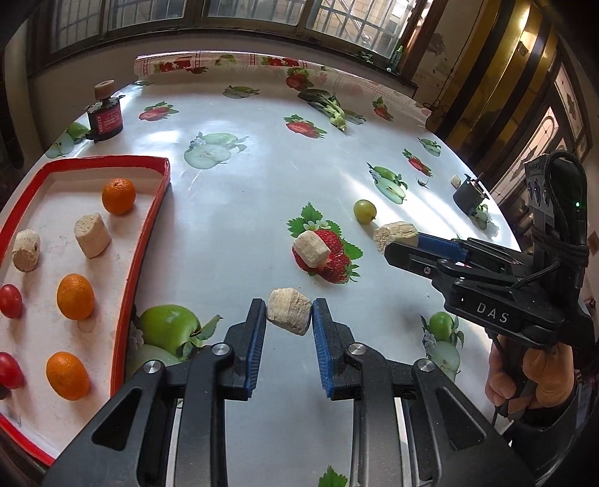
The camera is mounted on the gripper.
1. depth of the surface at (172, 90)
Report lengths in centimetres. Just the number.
38.6
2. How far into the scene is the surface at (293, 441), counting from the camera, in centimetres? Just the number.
11.9
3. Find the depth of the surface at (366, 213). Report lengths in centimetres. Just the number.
24.6
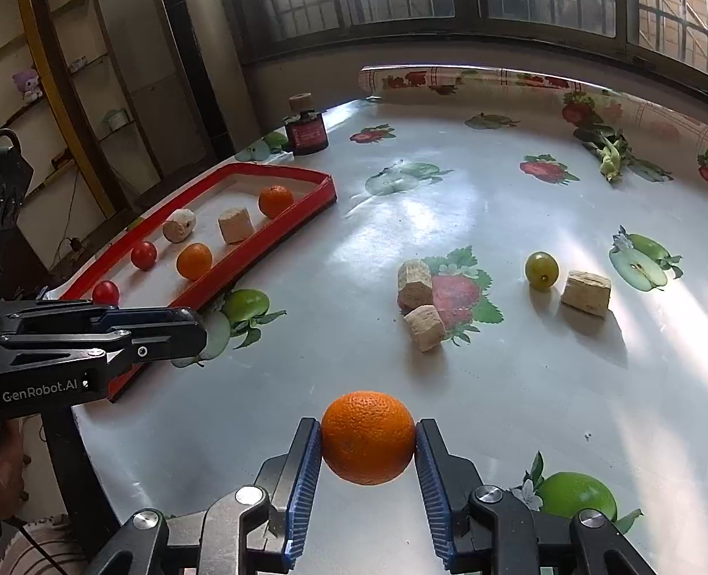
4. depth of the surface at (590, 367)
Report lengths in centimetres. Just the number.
18.0
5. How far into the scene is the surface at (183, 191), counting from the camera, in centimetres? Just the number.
42.4
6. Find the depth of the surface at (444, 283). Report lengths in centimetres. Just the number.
25.3
